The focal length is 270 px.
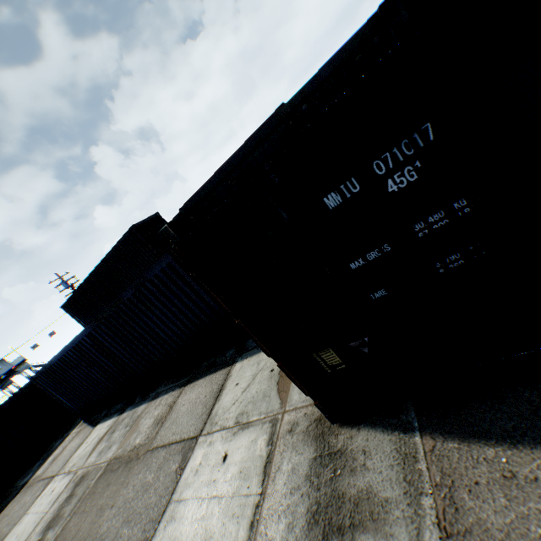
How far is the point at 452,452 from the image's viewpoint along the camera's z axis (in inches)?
91.0

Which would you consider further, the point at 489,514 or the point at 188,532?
the point at 188,532

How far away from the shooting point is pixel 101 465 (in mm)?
7191

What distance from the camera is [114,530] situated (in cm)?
462

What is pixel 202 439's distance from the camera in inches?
196

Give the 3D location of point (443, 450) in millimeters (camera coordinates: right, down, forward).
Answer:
(1513, 1579, 2367)

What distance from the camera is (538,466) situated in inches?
75.7

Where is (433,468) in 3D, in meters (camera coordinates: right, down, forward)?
(1.39, 1.70, 2.32)

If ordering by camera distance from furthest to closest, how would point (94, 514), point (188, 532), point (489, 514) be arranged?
point (94, 514)
point (188, 532)
point (489, 514)

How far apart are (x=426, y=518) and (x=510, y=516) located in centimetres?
56

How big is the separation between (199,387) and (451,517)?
230 inches

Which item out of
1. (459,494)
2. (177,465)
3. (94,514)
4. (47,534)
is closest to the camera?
(459,494)

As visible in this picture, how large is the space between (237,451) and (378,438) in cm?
230

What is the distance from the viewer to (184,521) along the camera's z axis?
3.72m

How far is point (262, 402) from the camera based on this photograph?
4621mm

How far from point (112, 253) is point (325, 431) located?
60.7ft

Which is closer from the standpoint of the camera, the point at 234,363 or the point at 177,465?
the point at 177,465

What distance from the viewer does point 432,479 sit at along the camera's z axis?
2.26 meters

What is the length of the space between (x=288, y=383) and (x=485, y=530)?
295cm

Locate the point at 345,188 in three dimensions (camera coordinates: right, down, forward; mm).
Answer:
(557, -608, 2016)

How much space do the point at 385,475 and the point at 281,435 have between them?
1592 millimetres

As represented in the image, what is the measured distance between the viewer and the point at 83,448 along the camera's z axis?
9.38 meters

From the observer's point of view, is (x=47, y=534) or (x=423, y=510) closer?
(x=423, y=510)
